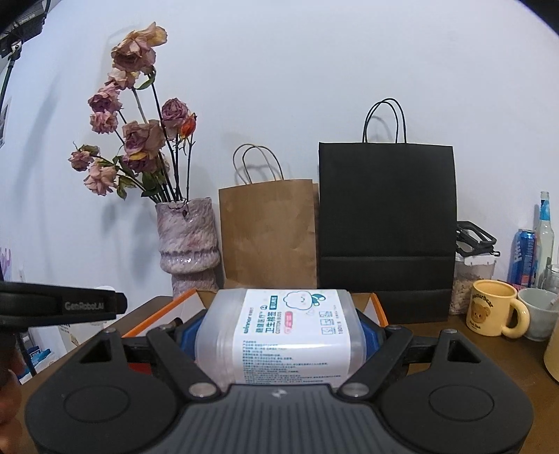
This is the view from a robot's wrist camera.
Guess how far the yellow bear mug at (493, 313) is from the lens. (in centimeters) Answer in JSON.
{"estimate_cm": 32.4}
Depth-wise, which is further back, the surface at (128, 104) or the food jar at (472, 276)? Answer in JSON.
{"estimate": "surface at (128, 104)"}
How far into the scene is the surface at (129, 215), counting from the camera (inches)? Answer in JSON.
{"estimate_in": 25.7}
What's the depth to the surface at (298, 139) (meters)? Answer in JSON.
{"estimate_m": 0.525}
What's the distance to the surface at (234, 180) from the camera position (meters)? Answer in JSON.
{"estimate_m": 0.573}
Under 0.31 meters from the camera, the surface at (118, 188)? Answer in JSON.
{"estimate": false}
